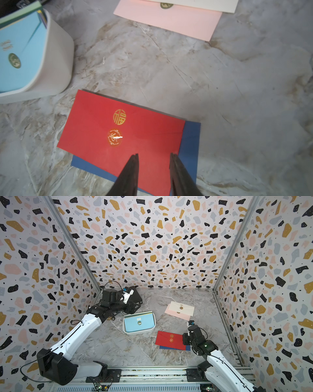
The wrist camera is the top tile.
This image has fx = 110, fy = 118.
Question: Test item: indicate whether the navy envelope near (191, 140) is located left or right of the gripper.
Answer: Right, no doubt.

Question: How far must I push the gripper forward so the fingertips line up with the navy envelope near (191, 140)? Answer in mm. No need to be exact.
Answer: It's 58 millimetres.

